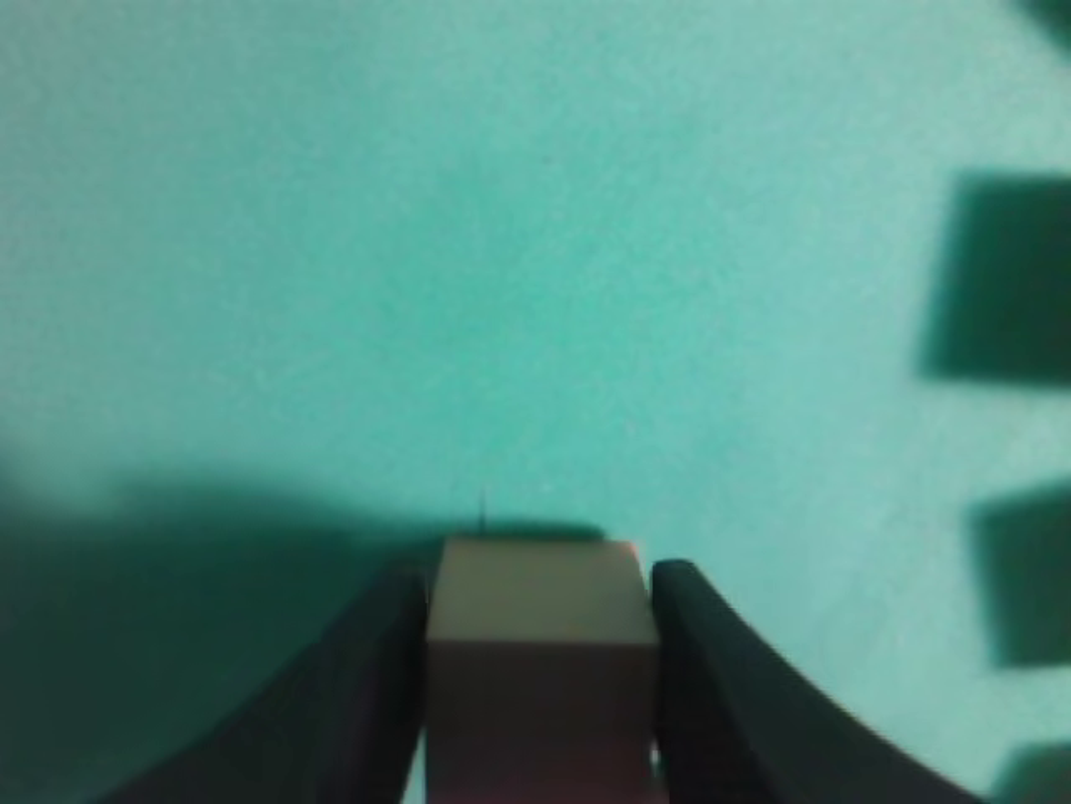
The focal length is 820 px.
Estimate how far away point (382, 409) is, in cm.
12.8
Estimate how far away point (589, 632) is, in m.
0.10
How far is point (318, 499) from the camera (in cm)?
13.2
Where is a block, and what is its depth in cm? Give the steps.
Position in the image: (541, 627)
Endpoints: (428, 671), (654, 674)
Apparent size = sqrt((654 - 428)**2 + (674 - 671)**2) = 226 px
Real size ~ 2.7 cm
Depth = focal length * real size / apparent size = 820 * 2.7 / 226 = 9.8 cm
